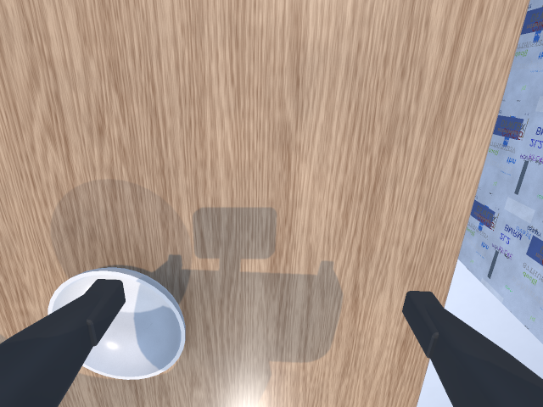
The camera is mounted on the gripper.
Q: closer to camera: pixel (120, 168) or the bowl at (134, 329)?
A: Looks like pixel (120, 168).
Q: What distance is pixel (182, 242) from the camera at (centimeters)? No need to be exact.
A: That's 23 cm.
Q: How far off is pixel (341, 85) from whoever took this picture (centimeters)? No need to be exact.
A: I'd estimate 19 cm.
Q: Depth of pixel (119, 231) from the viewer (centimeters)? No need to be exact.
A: The camera is 23 cm from pixel (119, 231).
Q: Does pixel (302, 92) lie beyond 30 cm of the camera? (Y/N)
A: N
